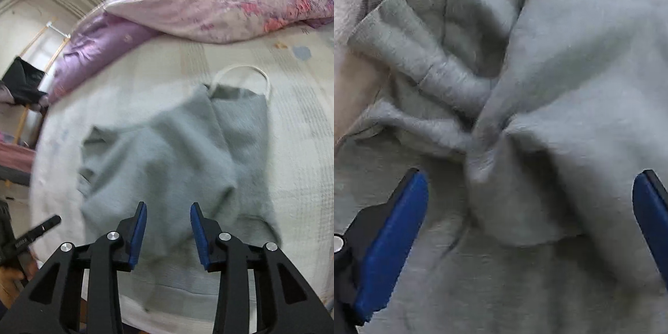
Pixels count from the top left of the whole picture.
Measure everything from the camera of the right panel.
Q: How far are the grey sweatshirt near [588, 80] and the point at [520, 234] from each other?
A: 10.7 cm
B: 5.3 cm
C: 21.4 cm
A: A
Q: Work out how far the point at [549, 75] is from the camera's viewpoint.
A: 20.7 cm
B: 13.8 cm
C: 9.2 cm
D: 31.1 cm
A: A
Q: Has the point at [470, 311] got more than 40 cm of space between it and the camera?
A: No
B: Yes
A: A
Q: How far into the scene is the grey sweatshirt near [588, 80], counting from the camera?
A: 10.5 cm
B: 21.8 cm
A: B
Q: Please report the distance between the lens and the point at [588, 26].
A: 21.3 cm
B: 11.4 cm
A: A
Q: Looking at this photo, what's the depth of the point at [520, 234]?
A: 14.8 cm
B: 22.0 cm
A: B
